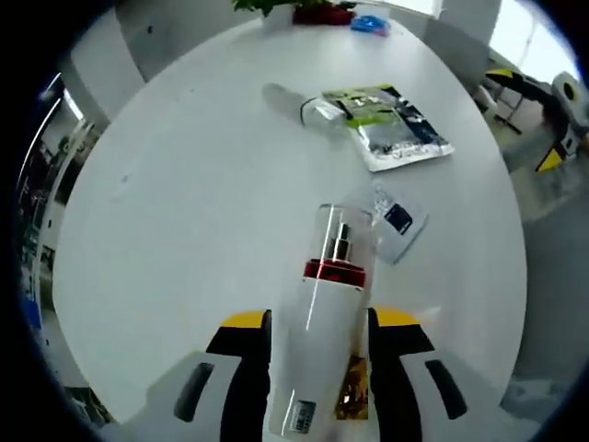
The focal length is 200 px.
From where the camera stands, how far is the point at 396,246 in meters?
0.147

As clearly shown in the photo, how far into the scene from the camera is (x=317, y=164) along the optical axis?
0.180m

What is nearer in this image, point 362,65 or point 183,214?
point 183,214

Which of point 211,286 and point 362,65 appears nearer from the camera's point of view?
point 211,286

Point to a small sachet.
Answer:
(395,219)

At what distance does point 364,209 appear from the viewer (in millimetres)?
159

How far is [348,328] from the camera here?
105mm

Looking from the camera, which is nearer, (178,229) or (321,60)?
(178,229)

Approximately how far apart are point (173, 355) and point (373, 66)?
0.518 metres

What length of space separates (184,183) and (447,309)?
0.959ft

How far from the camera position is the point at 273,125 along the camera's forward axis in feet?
0.668

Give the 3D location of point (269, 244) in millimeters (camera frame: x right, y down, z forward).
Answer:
(-36, 14, 154)

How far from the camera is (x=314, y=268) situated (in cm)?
11.4

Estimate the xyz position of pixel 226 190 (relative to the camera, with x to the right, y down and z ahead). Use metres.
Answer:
(-0.084, -0.036, 0.175)

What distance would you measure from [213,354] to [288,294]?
8.4 cm

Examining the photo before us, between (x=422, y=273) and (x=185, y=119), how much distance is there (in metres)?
0.380

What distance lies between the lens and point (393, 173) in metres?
0.174

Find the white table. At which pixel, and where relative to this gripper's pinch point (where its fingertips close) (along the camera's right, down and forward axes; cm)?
(193, 212), offset (-11.7, -6.5, 4.4)

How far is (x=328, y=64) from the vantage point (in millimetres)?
269

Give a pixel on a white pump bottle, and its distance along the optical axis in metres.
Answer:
(324, 299), 0.105 metres

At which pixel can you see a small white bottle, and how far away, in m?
(312, 111), 0.179 m
